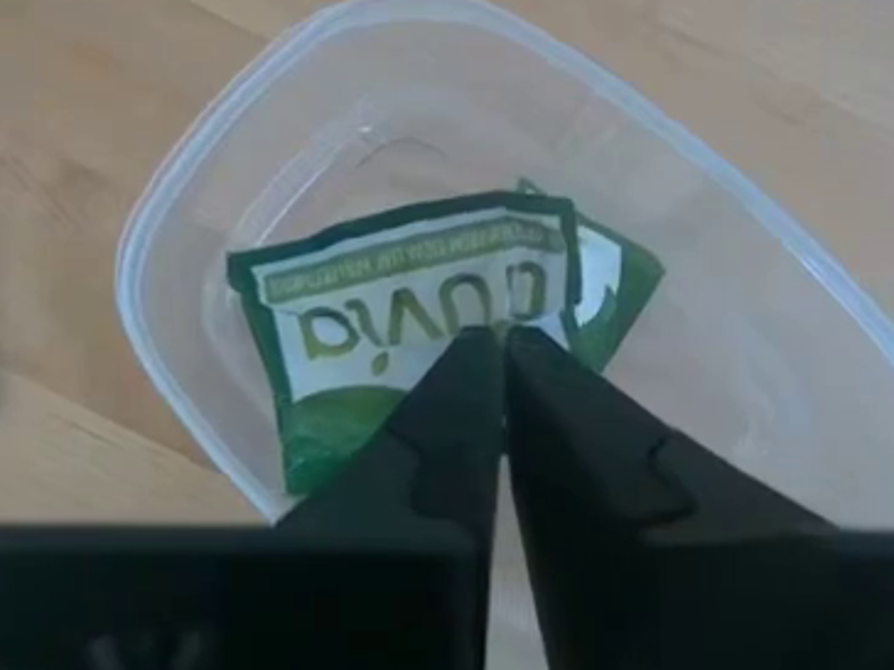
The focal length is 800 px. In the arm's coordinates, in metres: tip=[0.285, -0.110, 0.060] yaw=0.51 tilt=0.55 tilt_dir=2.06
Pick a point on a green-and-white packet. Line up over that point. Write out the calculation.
Green-and-white packet: pixel (406, 337)
Where the gripper would land: (469, 388)
Error right in the picture ≈ -0.013 m
Error up in the picture ≈ 0.006 m
Picture right, in the arm's axes = (cos(yaw), sin(yaw)) = (cos(0.51), sin(0.51)) = (0.873, 0.488)
Picture up, in the arm's axes = (-sin(yaw), cos(yaw)) = (-0.488, 0.873)
Move = error right × picture right + error up × picture up = -0.013 × (0.873, 0.488) + 0.006 × (-0.488, 0.873) = (-0.014, -0.001) m
Goal = tip + move = (0.285, -0.110) + (-0.014, -0.001) = (0.271, -0.111) m
Distance to move = √((-0.014)² + (-0.001)²) = 0.014 m
Lined up before the move (within 0.02 m)? 0.014 < 0.02, so yes
